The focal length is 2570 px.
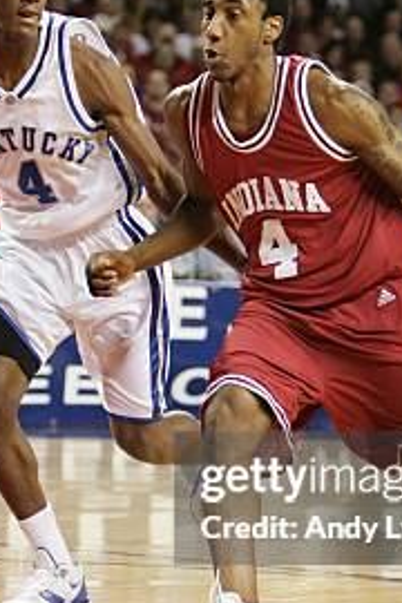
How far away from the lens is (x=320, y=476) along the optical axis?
12124 millimetres

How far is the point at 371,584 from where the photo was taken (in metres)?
8.07

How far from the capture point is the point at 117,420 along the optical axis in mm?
7250

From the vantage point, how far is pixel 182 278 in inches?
617

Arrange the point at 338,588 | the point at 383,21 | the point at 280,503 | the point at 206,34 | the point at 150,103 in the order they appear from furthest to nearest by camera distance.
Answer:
the point at 383,21
the point at 150,103
the point at 280,503
the point at 338,588
the point at 206,34

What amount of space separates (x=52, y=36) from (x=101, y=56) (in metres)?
0.14

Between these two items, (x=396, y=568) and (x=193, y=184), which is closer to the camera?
(x=193, y=184)

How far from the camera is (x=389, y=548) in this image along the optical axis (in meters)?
9.46

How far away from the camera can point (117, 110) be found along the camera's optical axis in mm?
6879

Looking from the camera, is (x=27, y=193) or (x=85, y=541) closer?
(x=27, y=193)

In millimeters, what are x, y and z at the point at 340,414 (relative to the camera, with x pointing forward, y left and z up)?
(6484, -353, -285)

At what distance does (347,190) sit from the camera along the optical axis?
6.45m

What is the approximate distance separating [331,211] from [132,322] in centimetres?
87

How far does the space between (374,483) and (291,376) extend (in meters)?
5.29

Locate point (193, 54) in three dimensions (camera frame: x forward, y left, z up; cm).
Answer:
(2047, 6, 197)

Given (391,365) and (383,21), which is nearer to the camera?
(391,365)

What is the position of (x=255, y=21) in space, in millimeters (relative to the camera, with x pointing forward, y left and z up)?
(6225, -133, 681)

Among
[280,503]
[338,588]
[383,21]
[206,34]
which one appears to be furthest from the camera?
[383,21]

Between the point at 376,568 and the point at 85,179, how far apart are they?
7.31 ft

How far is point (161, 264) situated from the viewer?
268 inches

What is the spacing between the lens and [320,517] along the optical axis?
10712mm

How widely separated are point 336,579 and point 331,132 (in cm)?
227

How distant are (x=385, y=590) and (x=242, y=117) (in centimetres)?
208
